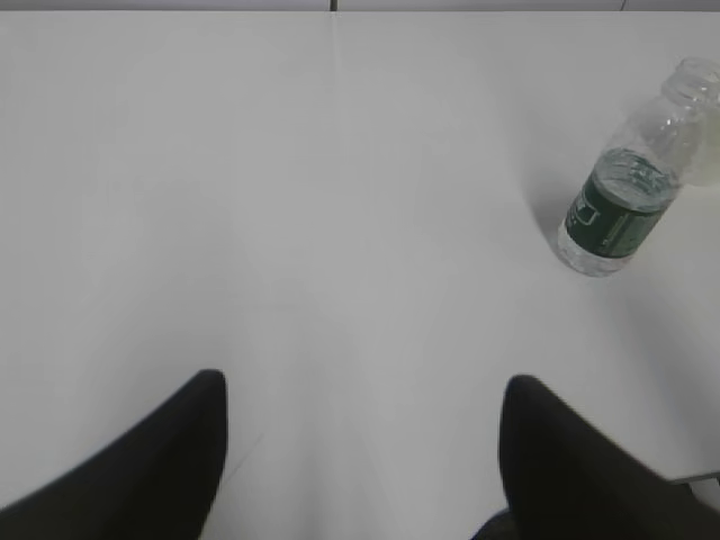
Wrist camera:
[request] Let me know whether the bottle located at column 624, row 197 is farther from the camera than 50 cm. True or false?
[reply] false
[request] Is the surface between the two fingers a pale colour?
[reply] Yes, it's pale.
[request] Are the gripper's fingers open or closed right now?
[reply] The gripper is open, with a wide gap between its fingers.
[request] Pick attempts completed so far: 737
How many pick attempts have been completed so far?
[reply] 737 pick attempts have been completed so far.
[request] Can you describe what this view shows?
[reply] A clear plastic bottle with a dark green label stands near the right edge of a mostly bare, pale surface. It has no cap on and looks partly filled with clear liquid. Two dark, blurry gripper fingers reach in from the bottom of the picture.
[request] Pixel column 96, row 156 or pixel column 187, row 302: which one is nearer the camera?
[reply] pixel column 187, row 302
